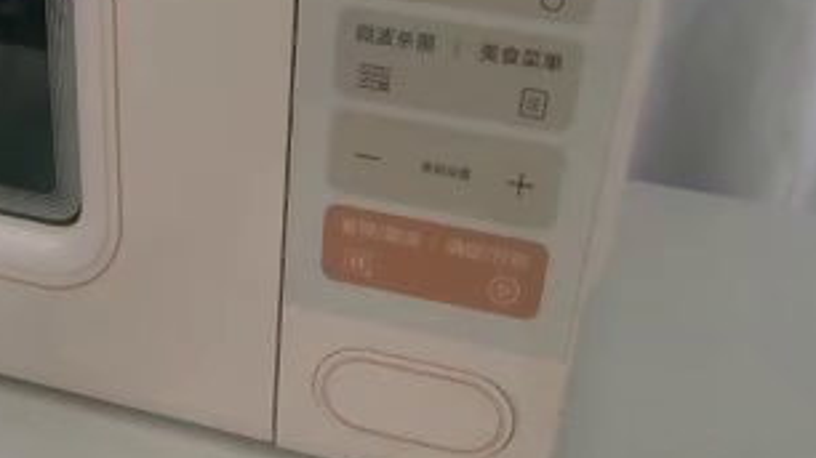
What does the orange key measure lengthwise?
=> About 0.059 meters.
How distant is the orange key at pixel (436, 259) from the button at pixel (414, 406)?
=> The distance is about 0.049 meters.
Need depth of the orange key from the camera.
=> 0.276 meters from the camera.
